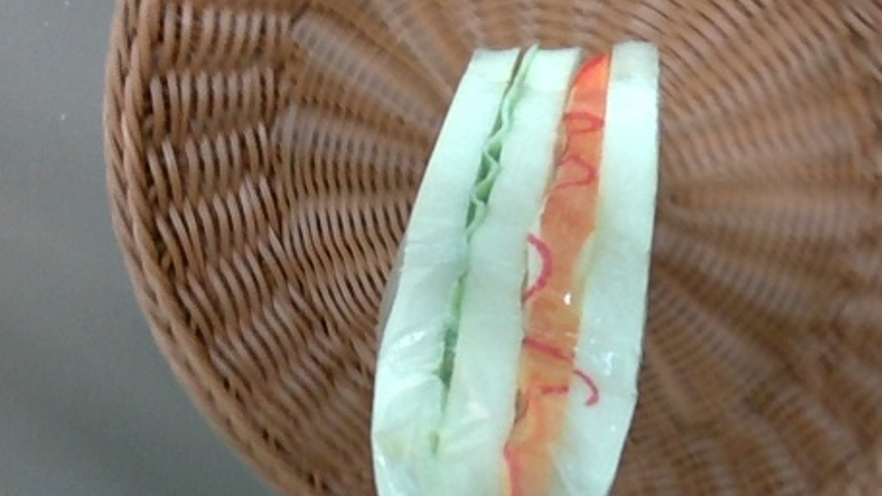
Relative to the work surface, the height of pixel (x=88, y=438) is 0 centimeters.
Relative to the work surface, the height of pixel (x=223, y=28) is 3 centimeters.
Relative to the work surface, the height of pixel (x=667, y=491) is 3 centimeters.
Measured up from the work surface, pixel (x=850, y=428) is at 4 centimeters.
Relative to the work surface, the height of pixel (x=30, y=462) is 0 centimeters.
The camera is 28 centimeters above the work surface.
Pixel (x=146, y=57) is 5 centimeters above the work surface.
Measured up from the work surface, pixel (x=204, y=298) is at 4 centimeters.
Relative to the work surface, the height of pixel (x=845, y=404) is 4 centimeters.
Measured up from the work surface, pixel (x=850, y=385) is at 3 centimeters.
